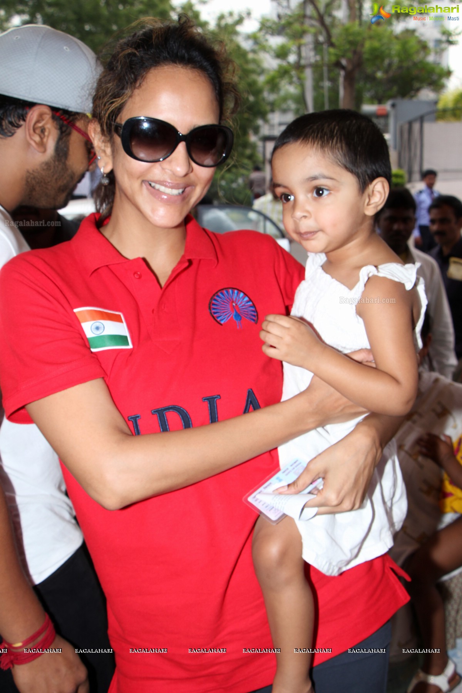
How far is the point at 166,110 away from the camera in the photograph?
62.0 inches

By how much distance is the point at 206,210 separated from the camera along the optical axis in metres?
7.09

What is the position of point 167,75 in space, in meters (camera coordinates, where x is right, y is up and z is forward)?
(-0.19, 0.79, 1.59)

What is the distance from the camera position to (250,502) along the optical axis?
155 cm

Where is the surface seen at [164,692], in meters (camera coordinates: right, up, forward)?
(-0.19, -0.97, 1.52)

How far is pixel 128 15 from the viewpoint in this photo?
16250mm

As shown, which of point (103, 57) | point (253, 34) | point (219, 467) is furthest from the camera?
point (253, 34)

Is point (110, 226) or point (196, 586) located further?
point (110, 226)

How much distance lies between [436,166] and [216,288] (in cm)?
2788

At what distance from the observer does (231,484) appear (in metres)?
1.58

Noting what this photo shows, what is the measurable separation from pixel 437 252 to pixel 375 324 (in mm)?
4793

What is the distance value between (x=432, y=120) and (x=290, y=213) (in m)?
35.6

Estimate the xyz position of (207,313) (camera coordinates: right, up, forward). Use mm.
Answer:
(-73, 101, 1679)

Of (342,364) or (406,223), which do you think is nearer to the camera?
(342,364)

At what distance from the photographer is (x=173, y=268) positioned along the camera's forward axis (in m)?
1.80

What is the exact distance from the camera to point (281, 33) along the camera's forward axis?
48.3ft

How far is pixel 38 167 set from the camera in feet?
6.53

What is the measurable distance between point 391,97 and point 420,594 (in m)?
45.0

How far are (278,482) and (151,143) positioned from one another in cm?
106

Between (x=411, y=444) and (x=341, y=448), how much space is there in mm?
1941

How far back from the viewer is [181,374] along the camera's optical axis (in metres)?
1.52

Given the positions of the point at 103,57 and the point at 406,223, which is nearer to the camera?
the point at 103,57

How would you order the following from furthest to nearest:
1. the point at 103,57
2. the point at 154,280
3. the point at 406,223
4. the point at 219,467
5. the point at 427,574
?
1. the point at 406,223
2. the point at 427,574
3. the point at 103,57
4. the point at 154,280
5. the point at 219,467
